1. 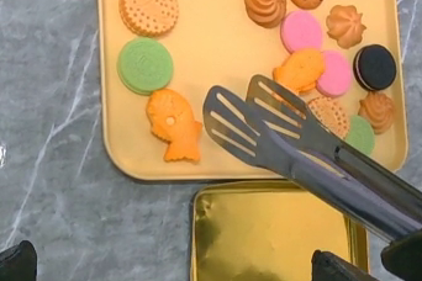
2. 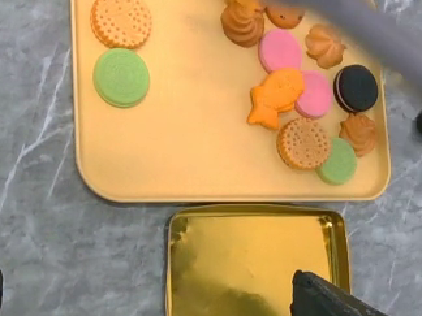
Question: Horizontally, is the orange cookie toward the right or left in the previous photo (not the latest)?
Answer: left

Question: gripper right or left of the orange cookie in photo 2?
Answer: right

